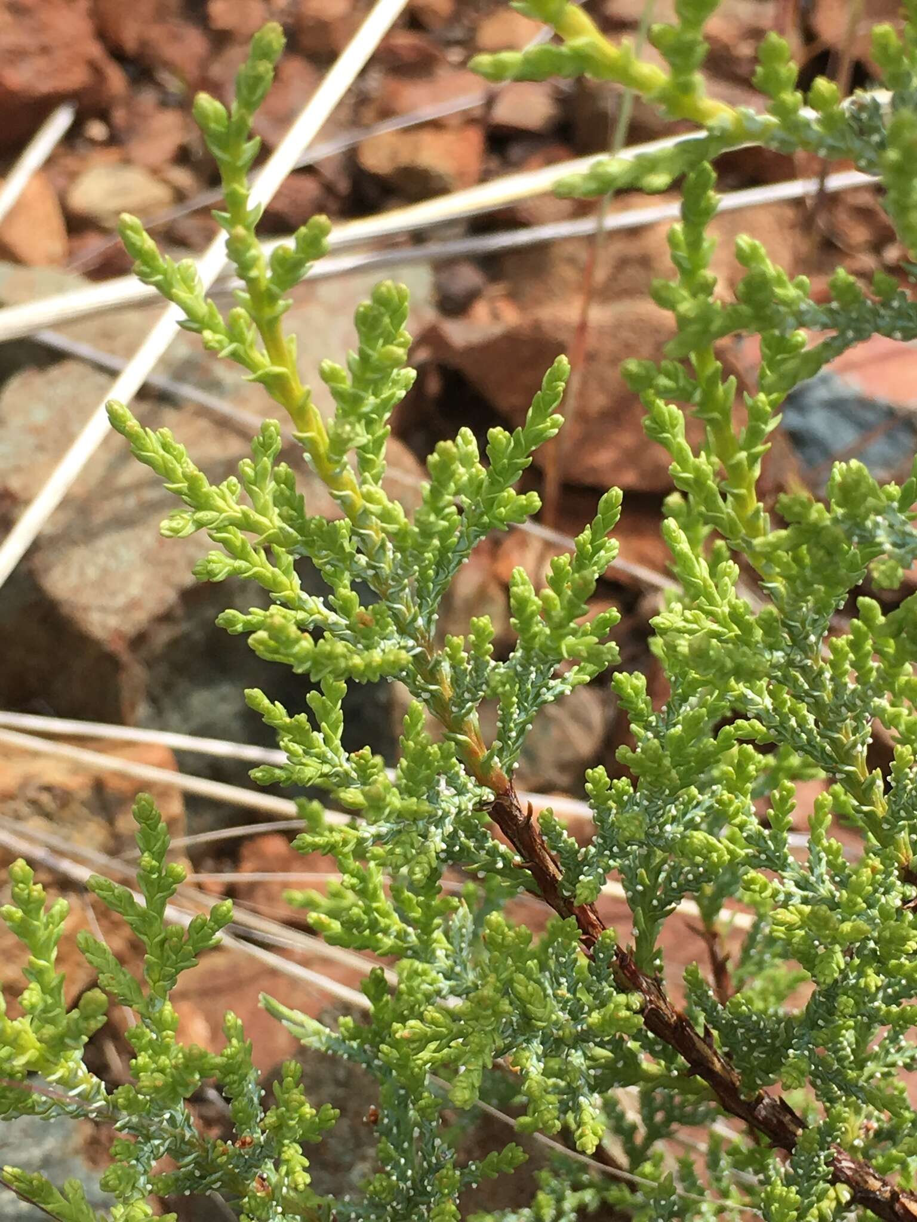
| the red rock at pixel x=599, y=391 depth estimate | 0.25 m |
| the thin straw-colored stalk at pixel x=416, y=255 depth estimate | 0.24 m |
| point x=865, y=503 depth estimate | 0.14 m |
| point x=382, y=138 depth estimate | 0.29 m |
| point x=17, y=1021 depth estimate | 0.15 m |
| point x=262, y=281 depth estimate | 0.14 m |
